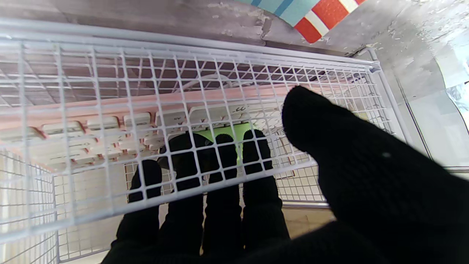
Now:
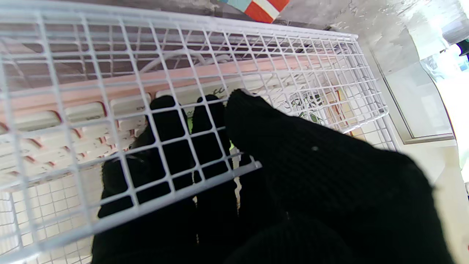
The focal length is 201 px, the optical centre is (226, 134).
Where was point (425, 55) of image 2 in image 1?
[449, 85]
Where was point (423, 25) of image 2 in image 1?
[454, 54]
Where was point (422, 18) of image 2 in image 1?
[456, 46]
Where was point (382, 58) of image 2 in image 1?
[409, 82]
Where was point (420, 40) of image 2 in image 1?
[450, 67]
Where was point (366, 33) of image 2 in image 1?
[397, 56]
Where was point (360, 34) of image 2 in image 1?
[389, 58]
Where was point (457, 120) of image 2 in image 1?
out of view
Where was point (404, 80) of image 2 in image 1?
[428, 107]
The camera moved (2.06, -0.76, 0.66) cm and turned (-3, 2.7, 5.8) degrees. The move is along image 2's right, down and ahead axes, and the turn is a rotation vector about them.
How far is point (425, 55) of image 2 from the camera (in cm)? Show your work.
In image 1: (449, 85)
Lens distortion: too large to triangulate
Depth by eye: about 55.0 cm
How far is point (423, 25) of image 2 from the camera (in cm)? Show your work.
In image 1: (454, 54)
Lens distortion: too large to triangulate
Depth by eye: about 30.3 cm
